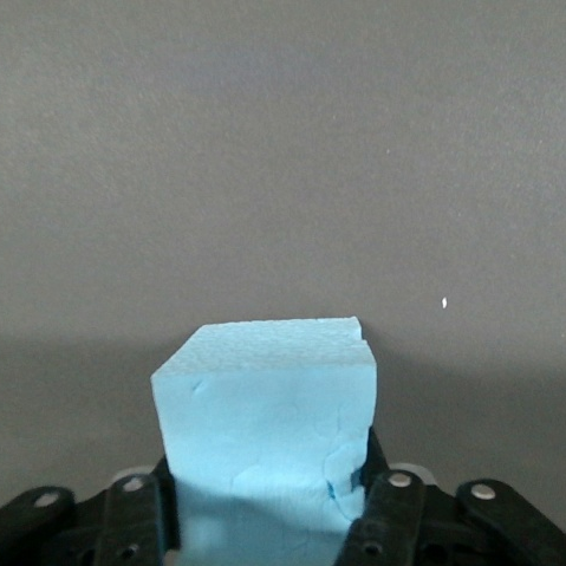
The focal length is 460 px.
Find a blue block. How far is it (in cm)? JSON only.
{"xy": [265, 402], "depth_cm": 12.1}
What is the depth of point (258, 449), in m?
0.124
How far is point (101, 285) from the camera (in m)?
0.177
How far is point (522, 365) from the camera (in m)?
0.181
